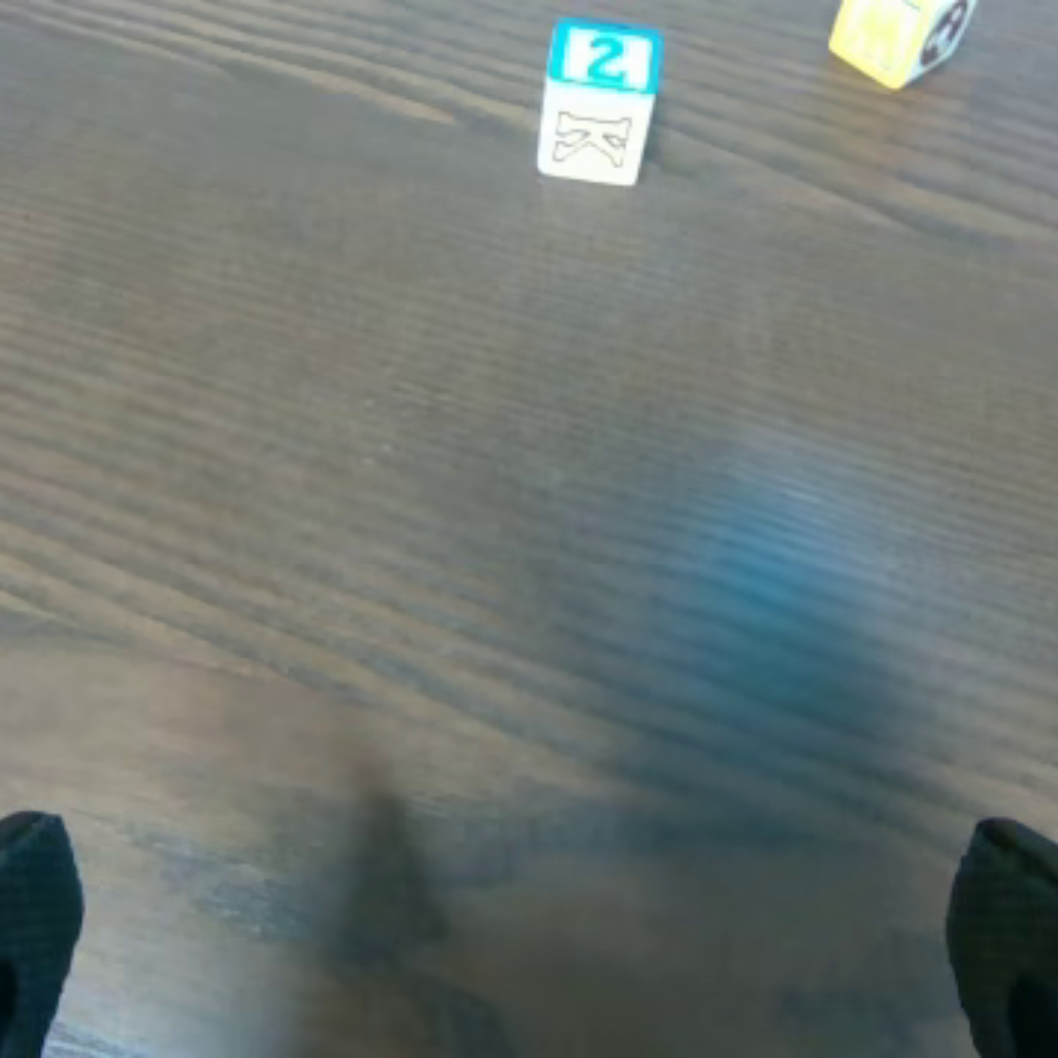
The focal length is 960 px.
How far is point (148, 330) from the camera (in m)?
0.239
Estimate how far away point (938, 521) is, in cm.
22.5
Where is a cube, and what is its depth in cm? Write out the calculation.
Position in the image: (889, 57)
Edge pixels: (830, 45), (956, 45)
Span in the image = 956 - 830 = 126 px
Actual span: about 4.0 cm
Depth = focal length * actual span / span in the image = 960 * 4.0 / 126 = 30.5 cm
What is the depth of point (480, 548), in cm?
21.3
